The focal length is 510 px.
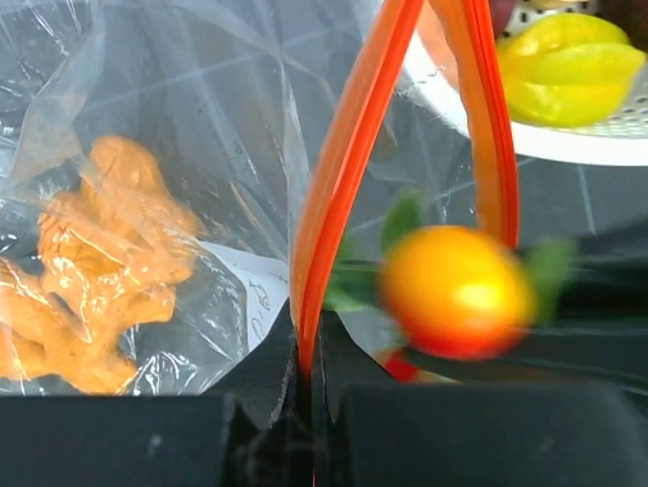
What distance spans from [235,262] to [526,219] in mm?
188

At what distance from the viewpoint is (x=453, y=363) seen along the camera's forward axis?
10.6 centimetres

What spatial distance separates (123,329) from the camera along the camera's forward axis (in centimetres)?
25.5

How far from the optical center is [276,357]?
9.6 centimetres

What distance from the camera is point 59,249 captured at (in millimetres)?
247

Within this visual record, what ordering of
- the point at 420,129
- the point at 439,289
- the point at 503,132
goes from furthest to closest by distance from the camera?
1. the point at 420,129
2. the point at 503,132
3. the point at 439,289

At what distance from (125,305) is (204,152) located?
88mm

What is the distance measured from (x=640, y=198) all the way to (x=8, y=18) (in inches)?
15.49

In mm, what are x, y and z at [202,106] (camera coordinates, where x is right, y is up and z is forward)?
(-64, 72, 263)

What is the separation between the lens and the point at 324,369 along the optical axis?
3.52 inches

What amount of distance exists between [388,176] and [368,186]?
0.01 metres

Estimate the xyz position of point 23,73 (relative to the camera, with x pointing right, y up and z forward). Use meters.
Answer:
(-0.147, 0.083, 0.243)

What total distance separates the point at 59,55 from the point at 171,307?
136 mm

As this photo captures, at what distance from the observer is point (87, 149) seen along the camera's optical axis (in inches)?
9.95

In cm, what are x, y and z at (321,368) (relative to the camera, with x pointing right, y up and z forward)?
(0.0, -2.2, 9.1)

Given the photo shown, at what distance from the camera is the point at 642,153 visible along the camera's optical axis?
23.5 centimetres

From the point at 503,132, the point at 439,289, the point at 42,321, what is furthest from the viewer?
the point at 42,321

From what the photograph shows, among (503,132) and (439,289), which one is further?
(503,132)

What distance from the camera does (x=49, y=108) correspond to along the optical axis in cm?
24.7

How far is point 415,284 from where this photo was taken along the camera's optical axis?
0.09 meters

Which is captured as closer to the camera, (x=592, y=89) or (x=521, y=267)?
(x=521, y=267)

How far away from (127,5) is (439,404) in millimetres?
273

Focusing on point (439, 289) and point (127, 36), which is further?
point (127, 36)
